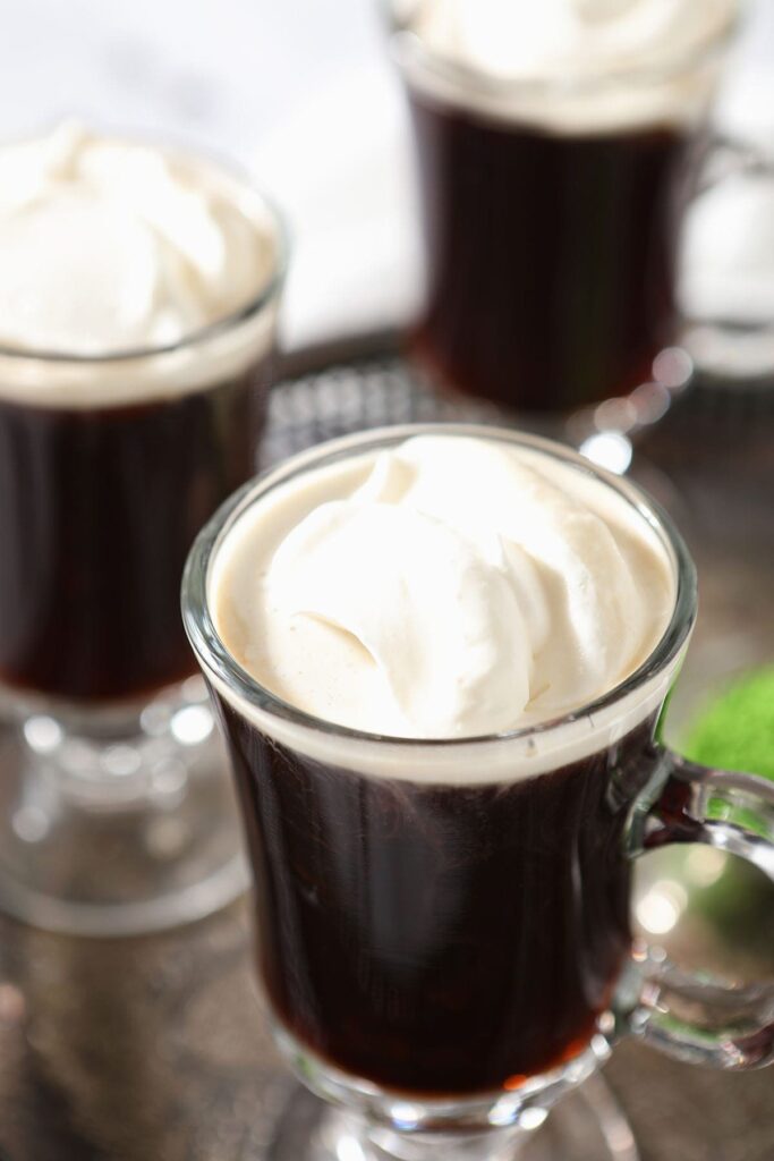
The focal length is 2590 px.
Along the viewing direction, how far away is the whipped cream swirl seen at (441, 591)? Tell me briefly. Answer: From the lens, the whipped cream swirl seen at (441, 591) is about 37 cm away.
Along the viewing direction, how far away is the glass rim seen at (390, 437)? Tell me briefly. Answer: From the lens, the glass rim seen at (390, 437) is about 41 cm away.
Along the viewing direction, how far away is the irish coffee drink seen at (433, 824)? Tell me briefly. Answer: From the lens, the irish coffee drink seen at (433, 824) is about 37 cm away.
